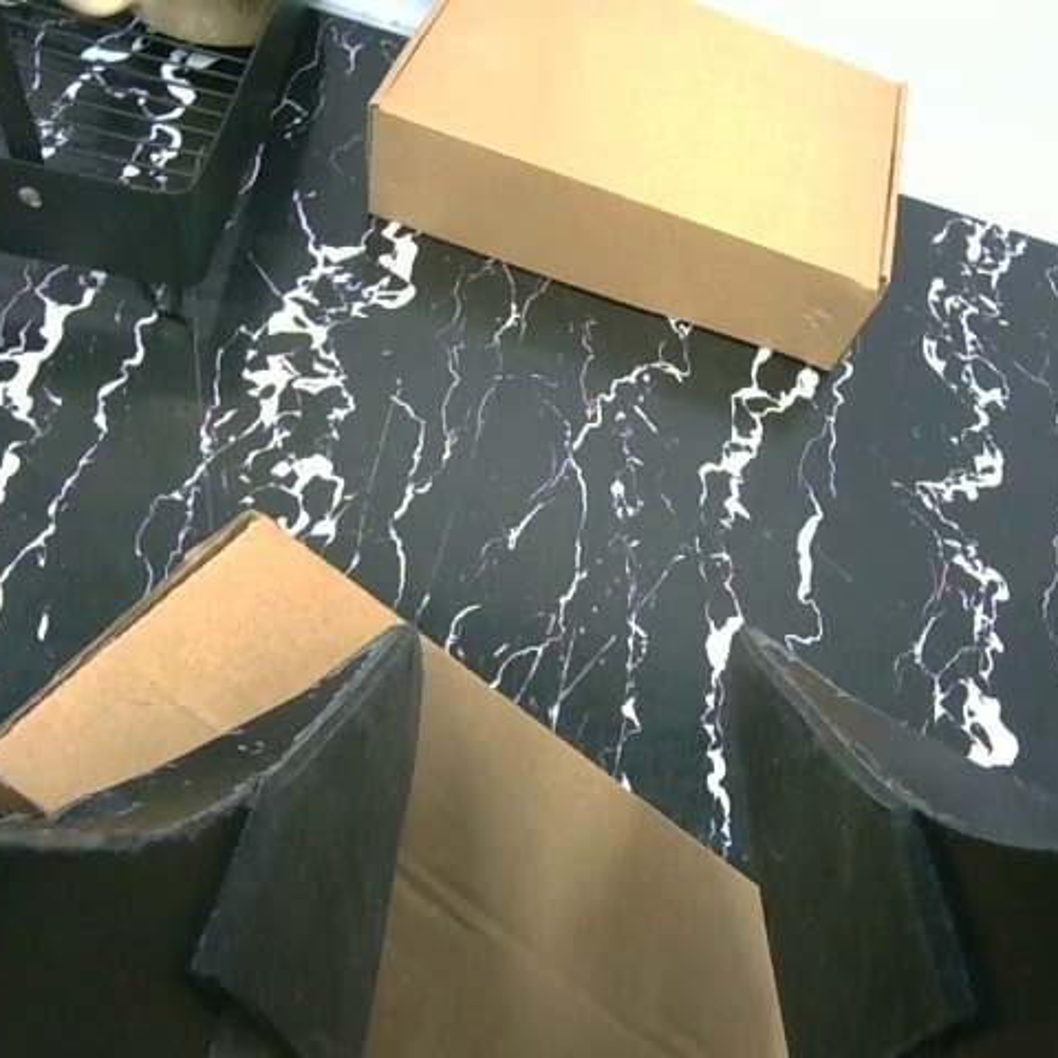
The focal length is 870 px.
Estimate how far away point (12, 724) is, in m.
0.133
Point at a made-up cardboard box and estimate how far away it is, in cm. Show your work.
Position in the image: (657, 155)
Edges: (396, 62), (892, 233)
Apparent span = √((892 − 396)² + (233 − 62)²) = 525 px
Real span ≈ 25.9 cm
Depth = focal length × real span / apparent span = 870 × 25.9 / 525 = 42.9 cm
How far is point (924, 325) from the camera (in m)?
0.498
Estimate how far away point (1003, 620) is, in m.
0.408
